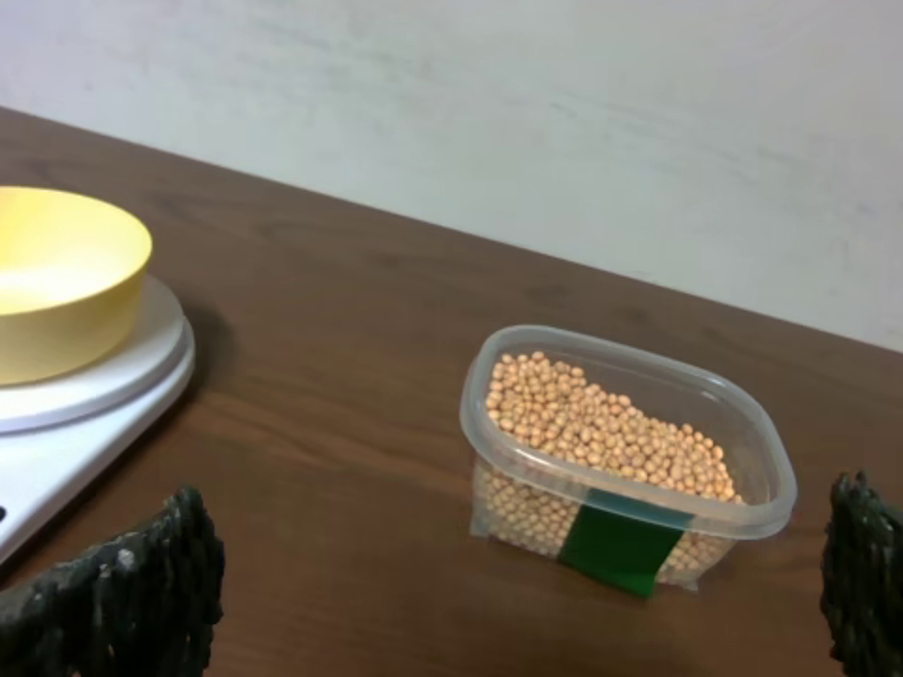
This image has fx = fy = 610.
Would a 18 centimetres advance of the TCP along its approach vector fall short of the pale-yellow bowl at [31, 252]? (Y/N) Y
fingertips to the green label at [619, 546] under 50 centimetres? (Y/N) Y
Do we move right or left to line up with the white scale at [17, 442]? left
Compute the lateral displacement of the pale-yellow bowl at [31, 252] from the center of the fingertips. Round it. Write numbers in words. twenty-five centimetres left
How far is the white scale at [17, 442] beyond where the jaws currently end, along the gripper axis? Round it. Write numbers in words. fourteen centimetres
